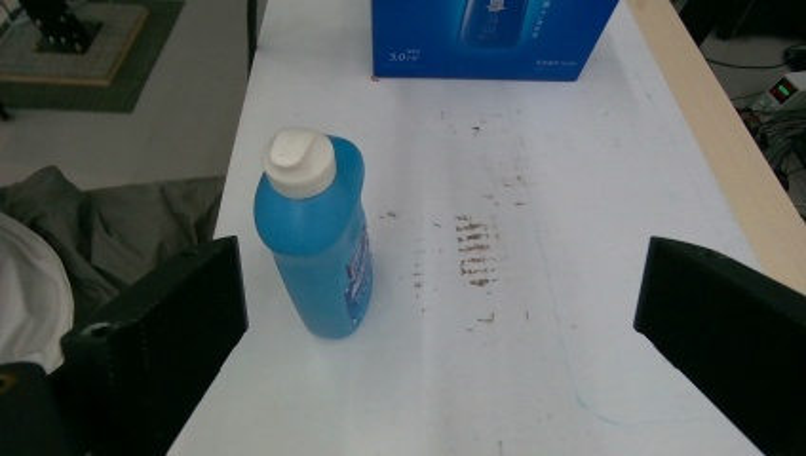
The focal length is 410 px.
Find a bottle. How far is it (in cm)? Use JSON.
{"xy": [308, 209], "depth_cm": 19.3}
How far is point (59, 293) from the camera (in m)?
0.418
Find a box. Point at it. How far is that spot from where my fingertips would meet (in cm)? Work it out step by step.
Where the fingertips would meet: pixel (434, 259), depth: about 11.2 cm
Box: pixel (445, 38), depth: about 43.8 cm
Ahead = object depth - fingertip depth = 43.8 - 11.2 = 32.6 cm
Right of the fingertips: about 3.8 cm
Down from the fingertips: about -21.1 cm
Total distance = sqrt(ahead^2 + right^2 + down^2) = sqrt(32.6^2 + 3.8^2 + (-21.1)^2) = 39.0 cm
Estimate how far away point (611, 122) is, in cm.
46.0
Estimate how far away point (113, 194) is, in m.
0.503
